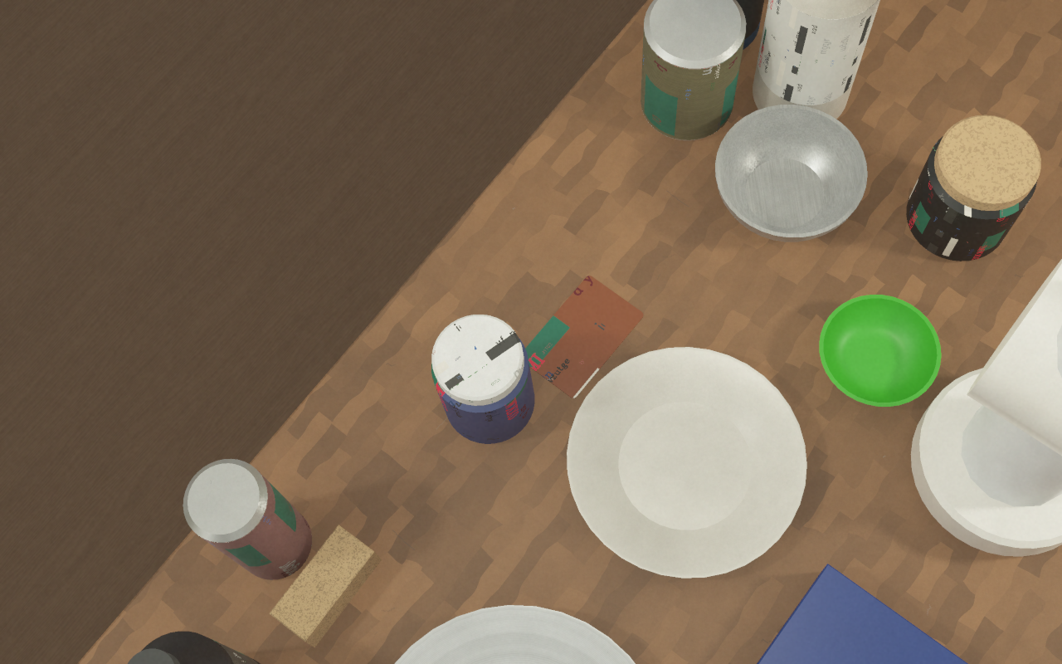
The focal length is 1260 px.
- Between the bowl seen at 879,350 and the card seen at 582,336, what's the distance?
- Looks like 219 millimeters.
- what's the real distance the box seen at 325,586 to the plate seen at 686,462
- ~267 millimeters
- Tell me how far into the scene the card seen at 582,336 sits, measured from the camera.
- Estimated at 947 millimeters.
- How far back from the lens is the bowl seen at 879,350?
- About 926 millimeters.
- please estimate depth for the plate seen at 686,462
- It's roughly 904 millimeters from the lens.
- Is the spot at pixel 210,264 more than 1000 millimeters from where the picture was taken?
- Yes.
- Distance between the spot at pixel 524,393 and the spot at pixel 336,125 please
- My estimate is 1236 millimeters.
